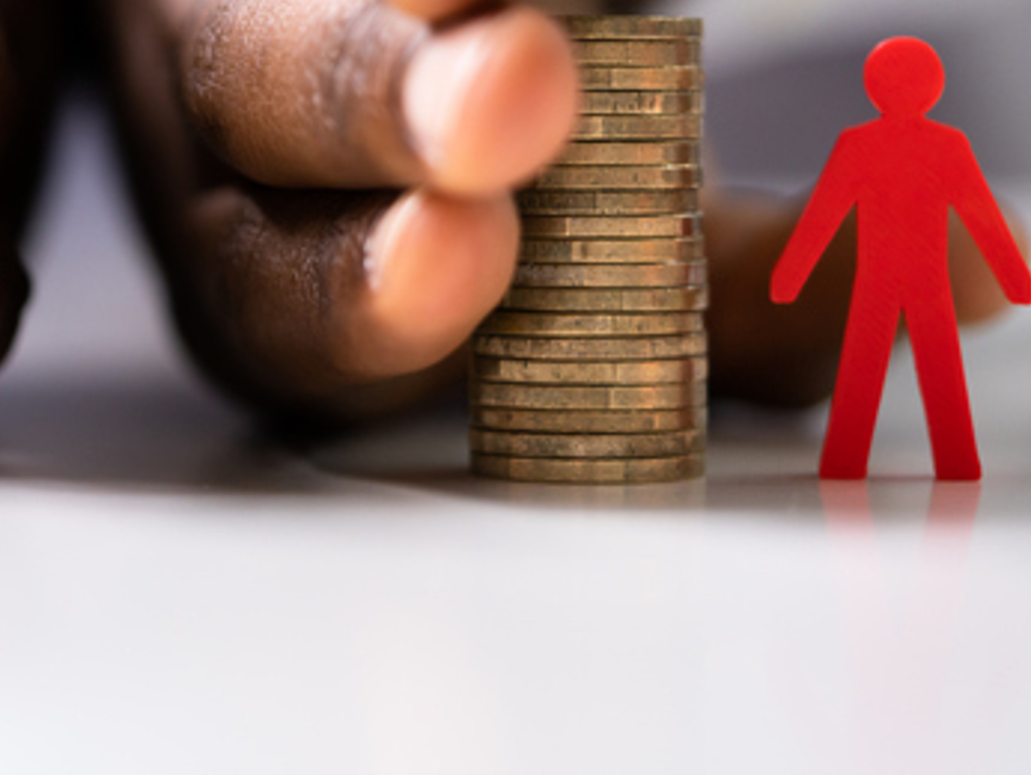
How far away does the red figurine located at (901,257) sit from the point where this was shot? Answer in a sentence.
From the viewpoint of this photo, the red figurine located at (901,257) is 33.7 cm away.
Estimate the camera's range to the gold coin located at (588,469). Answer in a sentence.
The gold coin located at (588,469) has a depth from the camera of 33.2 cm.
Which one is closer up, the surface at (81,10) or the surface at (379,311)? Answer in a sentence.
Of the surface at (81,10) and the surface at (379,311), the shallower in depth is the surface at (379,311).
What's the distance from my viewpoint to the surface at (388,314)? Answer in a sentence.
The surface at (388,314) lies at roughly 30.3 cm from the camera.
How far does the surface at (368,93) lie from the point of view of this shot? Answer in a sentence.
Relative to the camera, the surface at (368,93) sits at a depth of 29.7 cm.
